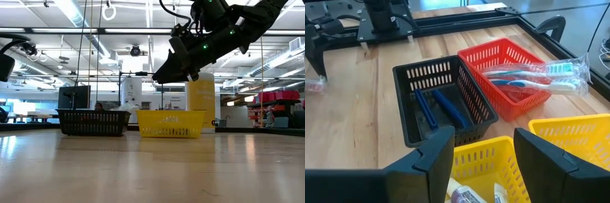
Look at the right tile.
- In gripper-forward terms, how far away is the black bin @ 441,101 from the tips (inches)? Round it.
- ~7 inches
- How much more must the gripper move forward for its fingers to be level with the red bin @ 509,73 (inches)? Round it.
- ~8 inches
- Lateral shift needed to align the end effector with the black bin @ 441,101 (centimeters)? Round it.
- 6 centimeters left
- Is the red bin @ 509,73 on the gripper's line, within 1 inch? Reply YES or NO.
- NO
